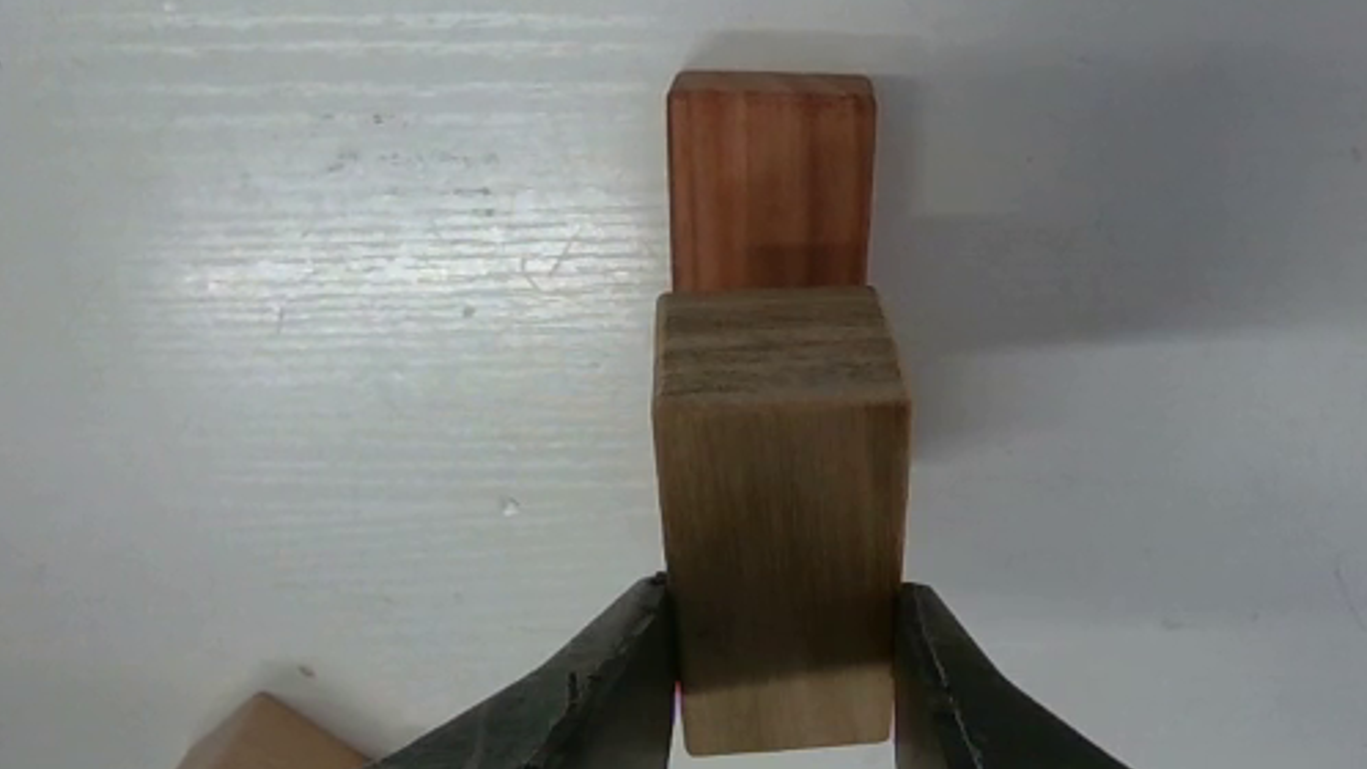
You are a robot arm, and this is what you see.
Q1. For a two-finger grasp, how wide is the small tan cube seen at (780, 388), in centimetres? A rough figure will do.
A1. My estimate is 3 cm.

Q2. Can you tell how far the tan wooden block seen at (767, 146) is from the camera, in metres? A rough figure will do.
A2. 0.15 m or so.

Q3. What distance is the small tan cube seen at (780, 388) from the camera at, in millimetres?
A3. It's 127 mm away.

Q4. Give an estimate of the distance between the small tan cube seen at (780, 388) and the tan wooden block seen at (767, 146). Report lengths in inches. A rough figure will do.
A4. Approximately 2 in.

